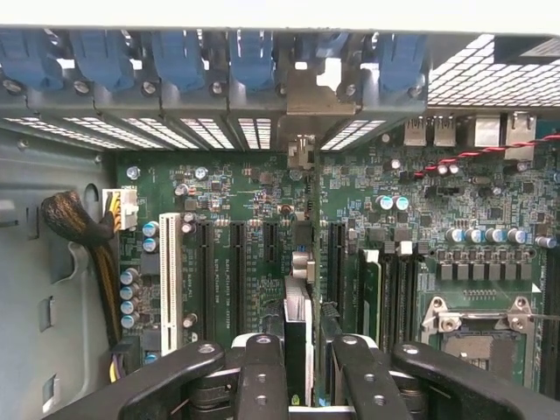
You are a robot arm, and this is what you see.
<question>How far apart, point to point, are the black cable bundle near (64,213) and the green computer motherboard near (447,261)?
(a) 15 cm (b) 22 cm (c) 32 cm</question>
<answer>(b)</answer>
